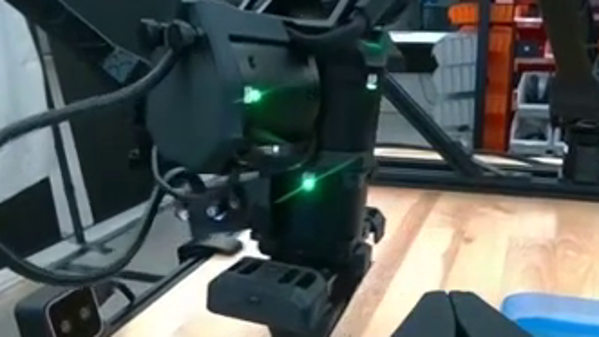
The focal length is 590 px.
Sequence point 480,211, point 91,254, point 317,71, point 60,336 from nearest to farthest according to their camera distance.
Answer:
1. point 317,71
2. point 60,336
3. point 480,211
4. point 91,254

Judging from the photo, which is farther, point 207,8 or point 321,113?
point 321,113

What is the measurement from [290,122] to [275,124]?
10 millimetres

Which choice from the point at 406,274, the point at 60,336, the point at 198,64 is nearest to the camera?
the point at 198,64

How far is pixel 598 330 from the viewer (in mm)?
386

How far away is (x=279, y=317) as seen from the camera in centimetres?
28.0

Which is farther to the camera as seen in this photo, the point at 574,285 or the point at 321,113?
the point at 574,285

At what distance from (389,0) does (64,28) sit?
17.9 cm

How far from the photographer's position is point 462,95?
2.510 metres

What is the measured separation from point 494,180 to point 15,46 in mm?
2170

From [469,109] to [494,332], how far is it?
100.03 inches

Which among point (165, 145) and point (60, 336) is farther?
point (60, 336)

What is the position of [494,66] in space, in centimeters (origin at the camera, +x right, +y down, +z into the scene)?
(80.9, -42.4, 237.2)

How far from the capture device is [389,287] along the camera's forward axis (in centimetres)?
48.8

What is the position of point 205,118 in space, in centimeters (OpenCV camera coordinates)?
(-4.0, -2.1, 27.0)

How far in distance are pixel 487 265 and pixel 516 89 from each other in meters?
2.006

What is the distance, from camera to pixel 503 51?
7.659ft

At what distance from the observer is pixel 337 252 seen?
0.332 m

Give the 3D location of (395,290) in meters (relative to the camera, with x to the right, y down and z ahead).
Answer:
(0.080, 0.102, 0.480)

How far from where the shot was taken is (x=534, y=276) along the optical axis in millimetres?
482

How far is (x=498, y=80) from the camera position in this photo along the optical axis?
237.4 cm

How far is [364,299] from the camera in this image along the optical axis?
0.471 meters

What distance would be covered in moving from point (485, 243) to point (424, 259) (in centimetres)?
7.2
